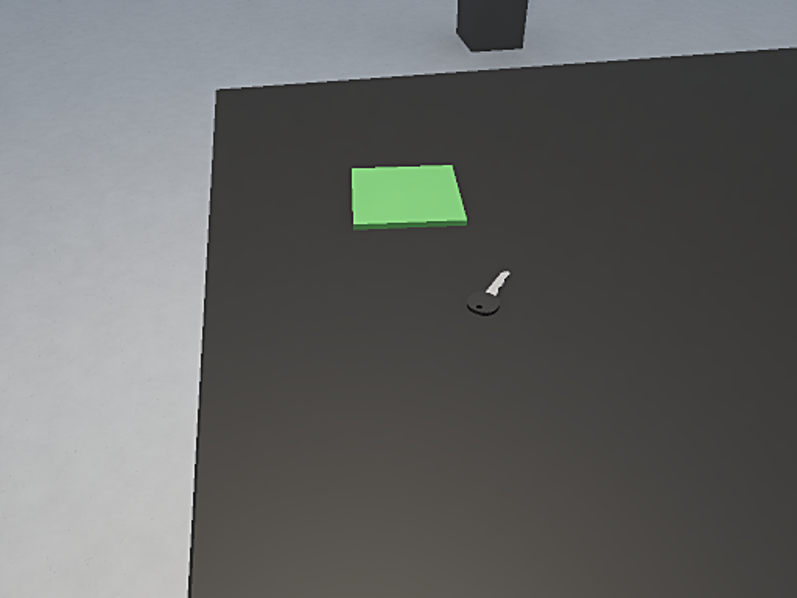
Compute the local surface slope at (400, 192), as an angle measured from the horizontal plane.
0°
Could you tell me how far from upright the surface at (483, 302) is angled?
89°
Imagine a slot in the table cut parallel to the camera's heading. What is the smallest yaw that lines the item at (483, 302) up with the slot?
32°
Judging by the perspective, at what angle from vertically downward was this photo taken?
50°
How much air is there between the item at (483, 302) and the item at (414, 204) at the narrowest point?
0.064 meters
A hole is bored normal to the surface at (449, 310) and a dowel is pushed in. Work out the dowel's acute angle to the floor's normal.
0°
